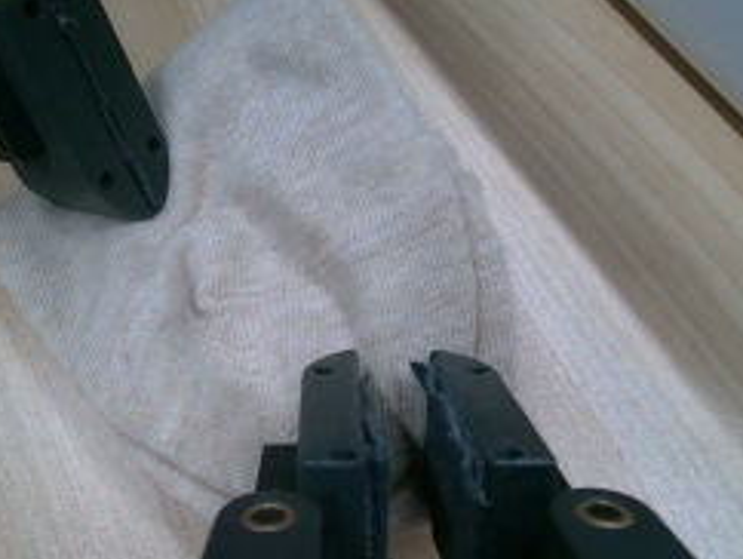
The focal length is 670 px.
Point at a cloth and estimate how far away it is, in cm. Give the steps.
Location: (317, 250)
Endpoints: (86, 389), (436, 135)
Size in the image = sqrt((436 - 86)**2 + (389 - 135)**2) = 432 px
Real size ~ 7.5 cm
Distance = focal length * real size / size in the image = 670 * 7.5 / 432 = 11.6 cm
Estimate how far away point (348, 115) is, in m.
0.102
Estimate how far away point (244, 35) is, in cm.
10.6
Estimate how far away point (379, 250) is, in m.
0.102
